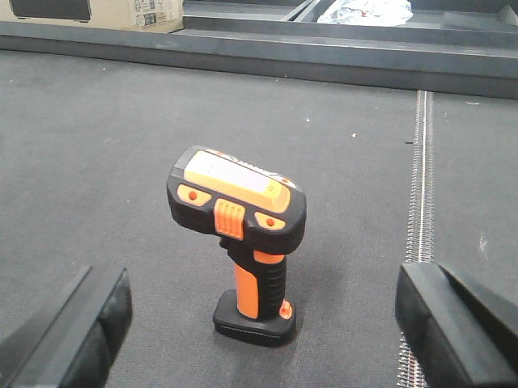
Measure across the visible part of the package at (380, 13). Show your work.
Real size ~ 32.8 cm
Edges: (323, 13), (412, 13)
Apparent size = 412 - 323 = 89 px
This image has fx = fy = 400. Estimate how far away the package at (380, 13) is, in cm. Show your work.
Distance from the camera = focal length * real size / apparent size = 400 * 32.8 / 89 = 147.4 cm
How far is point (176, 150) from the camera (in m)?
0.668
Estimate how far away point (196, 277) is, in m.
0.451
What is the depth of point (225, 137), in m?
0.699
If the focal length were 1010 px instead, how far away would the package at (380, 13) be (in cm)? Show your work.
Distance from the camera = focal length * real size / apparent size = 1010 * 32.8 / 89 = 372.2 cm
